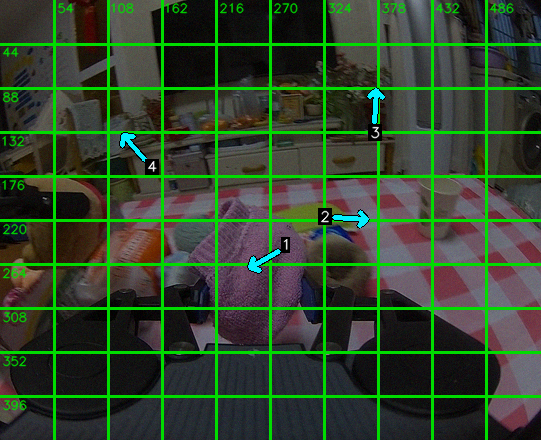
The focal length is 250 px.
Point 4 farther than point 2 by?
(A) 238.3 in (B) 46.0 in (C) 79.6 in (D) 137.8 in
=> (B)
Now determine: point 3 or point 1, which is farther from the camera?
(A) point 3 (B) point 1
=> (A)
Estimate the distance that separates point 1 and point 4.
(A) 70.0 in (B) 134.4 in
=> (A)
